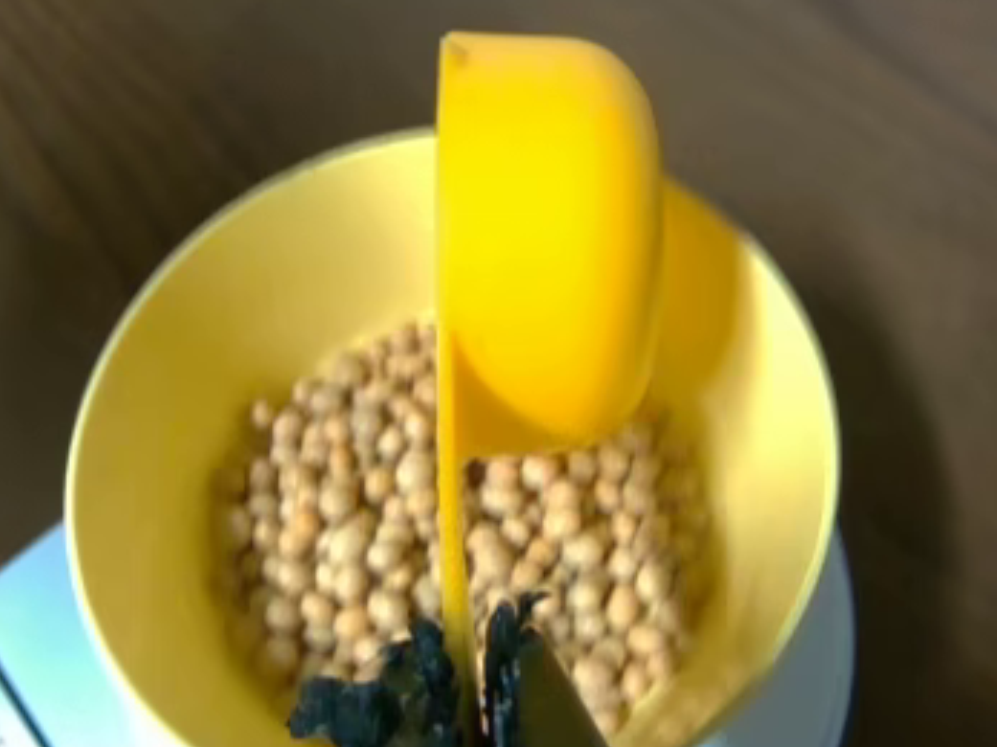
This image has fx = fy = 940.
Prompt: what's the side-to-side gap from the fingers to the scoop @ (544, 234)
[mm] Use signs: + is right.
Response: 12

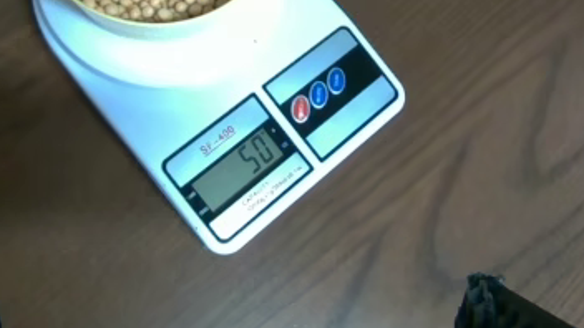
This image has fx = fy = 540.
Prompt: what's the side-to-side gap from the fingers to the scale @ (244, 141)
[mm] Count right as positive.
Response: 7

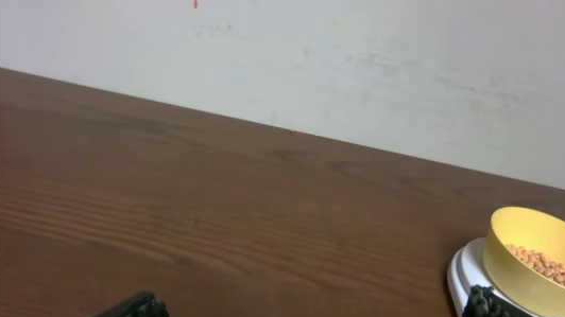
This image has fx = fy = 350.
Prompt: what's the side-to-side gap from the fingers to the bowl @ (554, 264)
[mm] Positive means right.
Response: 237

